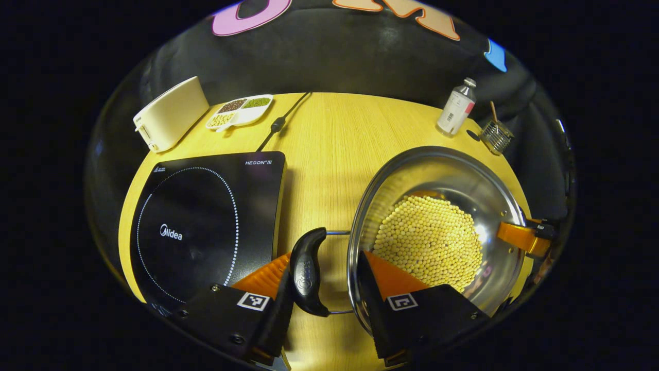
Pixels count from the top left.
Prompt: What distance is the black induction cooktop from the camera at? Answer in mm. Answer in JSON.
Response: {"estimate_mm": 139}

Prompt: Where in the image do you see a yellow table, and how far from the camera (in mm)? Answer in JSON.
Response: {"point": [329, 134], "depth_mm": 278}

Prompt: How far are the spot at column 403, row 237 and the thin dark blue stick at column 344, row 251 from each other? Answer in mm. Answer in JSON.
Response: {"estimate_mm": null}

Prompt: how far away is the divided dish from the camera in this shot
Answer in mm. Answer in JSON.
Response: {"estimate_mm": 301}

